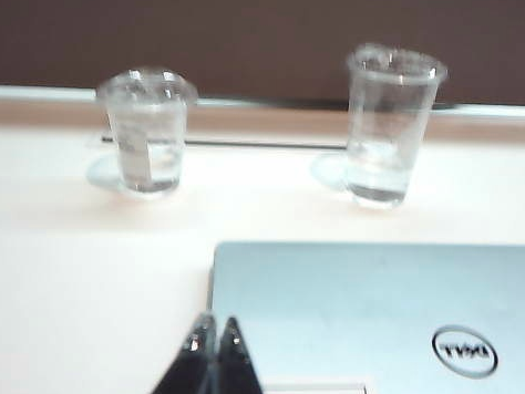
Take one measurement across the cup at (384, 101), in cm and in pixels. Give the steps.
Real size ≈ 15.6 cm
Endpoints: (354, 194), (402, 49)
Size in the image = √((402 - 354)² + (194 - 49)²) = 153 px
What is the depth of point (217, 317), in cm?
33.9
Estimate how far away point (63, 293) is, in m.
0.380
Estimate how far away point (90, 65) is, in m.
0.711
